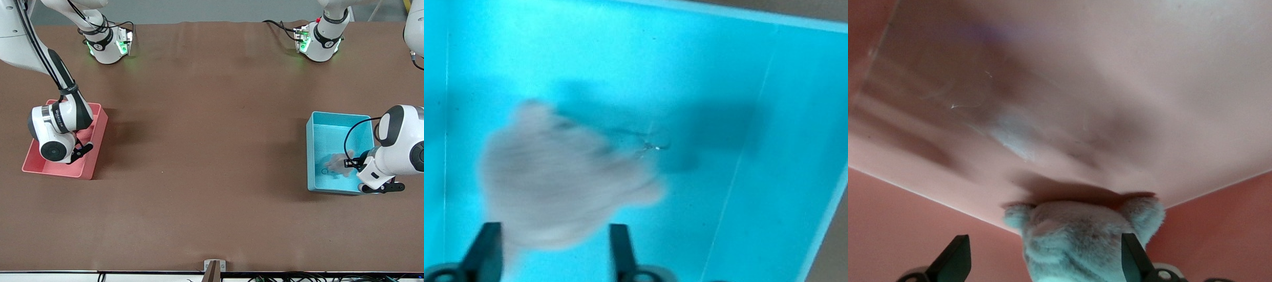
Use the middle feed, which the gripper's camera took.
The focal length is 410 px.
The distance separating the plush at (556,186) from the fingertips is 9.8 centimeters.
